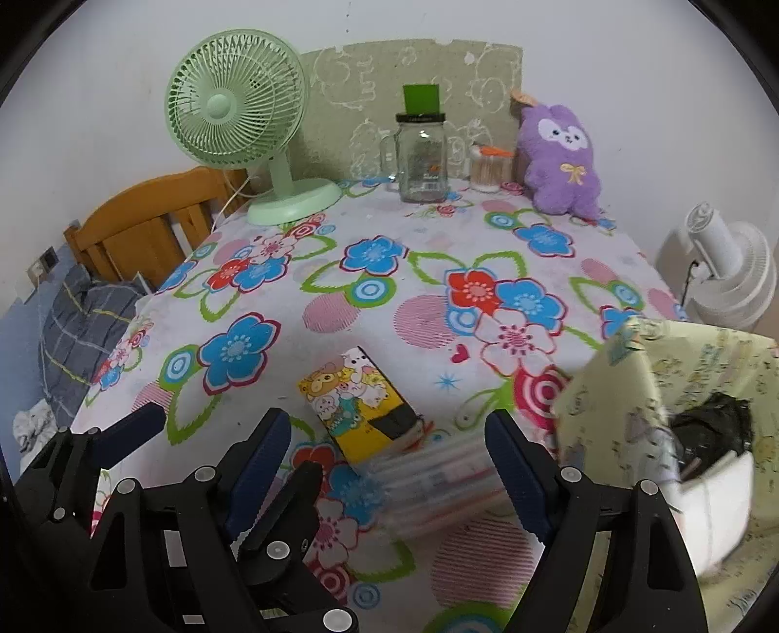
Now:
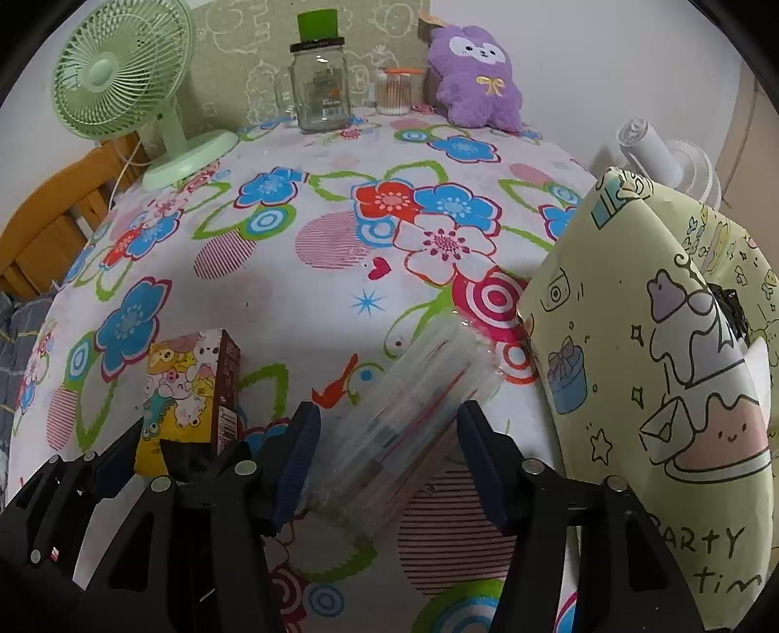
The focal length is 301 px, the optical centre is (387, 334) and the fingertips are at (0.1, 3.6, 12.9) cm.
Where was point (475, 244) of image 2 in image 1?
[540, 342]
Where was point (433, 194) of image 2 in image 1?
[512, 288]
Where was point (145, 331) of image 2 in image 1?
[252, 361]
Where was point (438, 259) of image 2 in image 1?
[508, 353]
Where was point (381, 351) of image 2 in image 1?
[452, 422]
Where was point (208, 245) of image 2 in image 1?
[316, 300]
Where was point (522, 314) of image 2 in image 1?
[555, 412]
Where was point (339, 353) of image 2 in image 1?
[420, 418]
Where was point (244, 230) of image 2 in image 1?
[350, 294]
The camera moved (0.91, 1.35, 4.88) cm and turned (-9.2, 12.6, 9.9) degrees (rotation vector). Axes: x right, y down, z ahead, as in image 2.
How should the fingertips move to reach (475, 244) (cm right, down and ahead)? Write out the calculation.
Same point in image 1: (540, 342)
Lens distortion: too large to triangulate
Depth by eye ≈ 19.4 cm
Right of the camera ≈ 6.1 cm
Down from the camera ≈ -6.2 cm
From the fingertips = (right, down, depth) − fingertips = (6.1, -6.2, 19.4) − (0.1, 3.6, 12.9) = (6.0, -9.8, 6.5) cm
Between the fingers? no
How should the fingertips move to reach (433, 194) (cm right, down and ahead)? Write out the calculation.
Same point in image 1: (512, 288)
Lens distortion: too large to triangulate
Depth by eye ≈ 23.1 cm
Right of the camera ≈ 3.8 cm
Down from the camera ≈ -11.8 cm
From the fingertips = (right, down, depth) − fingertips = (3.8, -11.8, 23.1) − (0.1, 3.6, 12.9) = (3.7, -15.4, 10.2) cm
Between the fingers? no
